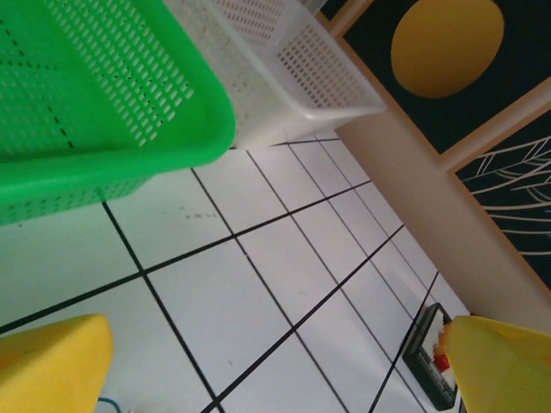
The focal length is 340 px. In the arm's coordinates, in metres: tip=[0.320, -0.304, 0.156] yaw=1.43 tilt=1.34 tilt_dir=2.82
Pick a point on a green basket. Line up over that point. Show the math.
Green basket: pixel (114, 102)
Spot straight below the gripper: below the image
Offset right in the image ≈ -0.082 m
Offset up in the image ≈ 0.226 m
Image right, in the arm's axes = (cos(yaw), sin(yaw)) = (cos(1.43), sin(1.43)) = (0.140, 0.990)
Image up, in the arm's axes = (-sin(yaw), cos(yaw)) = (-0.990, 0.140)
Move = offset right × image right + offset up × image up = -0.082 × (0.140, 0.990) + 0.226 × (-0.990, 0.140) = (-0.235, -0.050) m
New position = tip + move = (0.320, -0.304) + (-0.235, -0.050) = (0.085, -0.354) m
Distance to move = √((-0.235)² + (-0.050)²) = 0.240 m
Already lined up (within 0.02 m)? 0.240 ≥ 0.02, so no
